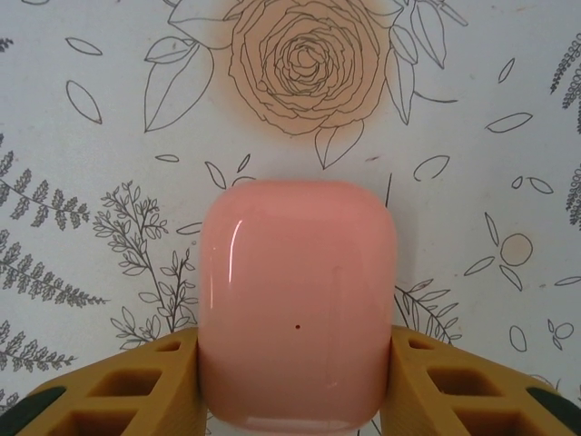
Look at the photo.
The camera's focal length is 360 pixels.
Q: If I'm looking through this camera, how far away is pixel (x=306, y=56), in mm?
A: 92
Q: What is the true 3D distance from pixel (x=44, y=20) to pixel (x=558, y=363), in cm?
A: 16.6
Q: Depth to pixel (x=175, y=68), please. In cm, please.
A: 9.0
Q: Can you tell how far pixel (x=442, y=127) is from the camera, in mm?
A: 95
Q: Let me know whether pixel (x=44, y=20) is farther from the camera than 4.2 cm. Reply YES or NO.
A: YES
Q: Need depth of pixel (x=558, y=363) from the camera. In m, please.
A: 0.103
